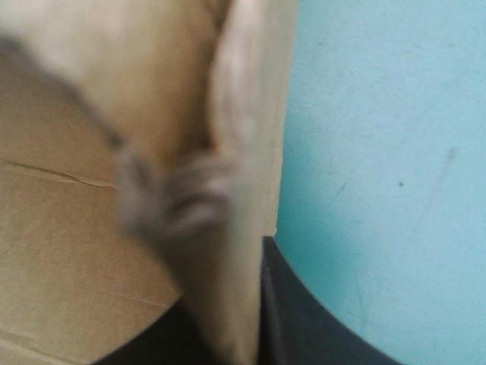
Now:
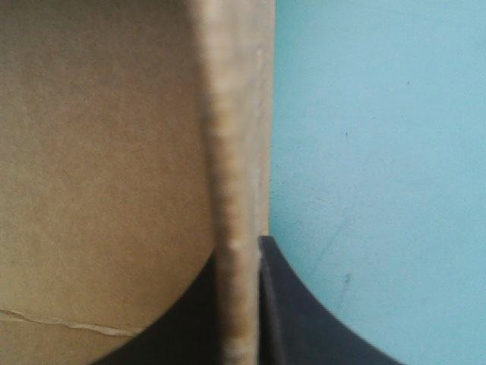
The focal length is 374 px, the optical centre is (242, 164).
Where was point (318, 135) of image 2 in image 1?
out of view
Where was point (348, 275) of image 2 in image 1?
[451, 149]
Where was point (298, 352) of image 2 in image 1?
on the gripper
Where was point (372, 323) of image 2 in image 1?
[481, 213]
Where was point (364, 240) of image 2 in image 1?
[478, 101]
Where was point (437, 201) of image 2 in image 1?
out of view
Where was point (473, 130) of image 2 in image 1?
out of view
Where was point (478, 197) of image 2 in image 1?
out of view
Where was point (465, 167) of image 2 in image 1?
out of view
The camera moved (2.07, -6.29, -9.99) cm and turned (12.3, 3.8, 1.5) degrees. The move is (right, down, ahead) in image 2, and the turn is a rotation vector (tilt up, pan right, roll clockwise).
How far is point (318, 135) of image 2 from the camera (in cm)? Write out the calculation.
In image 1: out of view, so can't triangulate
Depth by eye ≈ 40.1 cm
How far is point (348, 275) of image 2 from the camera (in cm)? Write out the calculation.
In image 1: (451, 149)
Lens distortion: small
Without the rotation = (451, 149) rotated by (-12.3, -3.8, -1.5) degrees = (423, 224)
Parallax in x = 423 - 348 = 75 px
Pixels from centre = 423 - 242 = 181 px
Depth = (focal length * move right - pixels from centre * move ahead) / parallax = (374 * 2.07 - 181 * (-9.99)) / 75 = (774.18 - (-1808.19)) / 75 = 2582.37 / 75 = 34.4 cm
